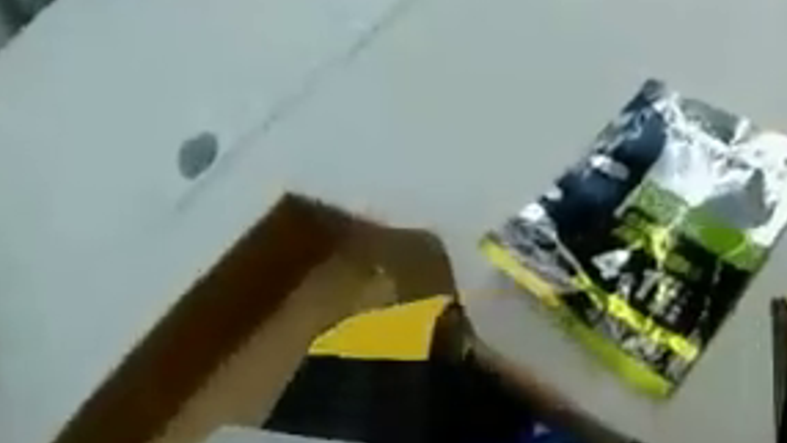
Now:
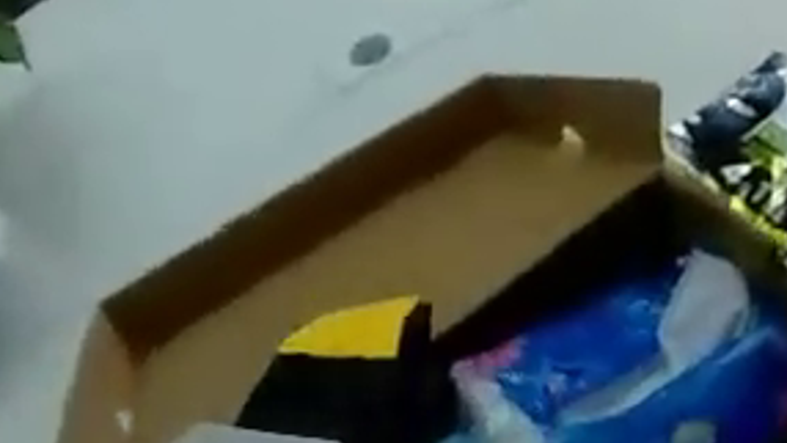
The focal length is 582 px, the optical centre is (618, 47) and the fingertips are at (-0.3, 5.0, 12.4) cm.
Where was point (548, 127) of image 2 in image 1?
[362, 257]
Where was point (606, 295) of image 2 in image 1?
out of view
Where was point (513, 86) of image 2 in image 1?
[315, 207]
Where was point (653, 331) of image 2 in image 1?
out of view
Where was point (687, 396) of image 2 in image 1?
out of view
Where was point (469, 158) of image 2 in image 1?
[295, 294]
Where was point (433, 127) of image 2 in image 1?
[253, 260]
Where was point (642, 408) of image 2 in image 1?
out of view
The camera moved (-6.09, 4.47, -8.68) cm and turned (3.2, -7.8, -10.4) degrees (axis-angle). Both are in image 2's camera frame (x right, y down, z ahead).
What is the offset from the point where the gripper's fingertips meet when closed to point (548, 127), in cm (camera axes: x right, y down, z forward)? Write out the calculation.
In image 1: (362, 257)
Lens distortion: too large to triangulate
Estimated depth ≈ 33.2 cm
Right of the camera = (x − centre x) × depth ÷ focal length = (548 − 618) × 33.2 ÷ 582 = -4.0 cm
Down from the camera = (y − centre y) × depth ÷ focal length = (127 − 47) × 33.2 ÷ 582 = 4.6 cm
Offset = (right, down, depth) − fingertips = (-4.0, 4.6, 33.2) − (-0.3, 5.0, 12.4) = (-3.7, -0.4, 20.8) cm
If I closed now, would that point be between the fingertips? no
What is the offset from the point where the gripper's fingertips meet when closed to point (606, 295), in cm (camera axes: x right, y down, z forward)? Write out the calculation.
In image 1: out of view, so can't triangulate
Estimated depth ≈ 23.1 cm
Right of the camera ≈ -0.5 cm
Down from the camera ≈ 10.5 cm
Offset = (right, down, depth) − fingertips = (-0.5, 10.5, 23.1) − (-0.3, 5.0, 12.4) = (-0.2, 5.5, 10.7) cm
If I closed now, would that point be between the fingertips? no
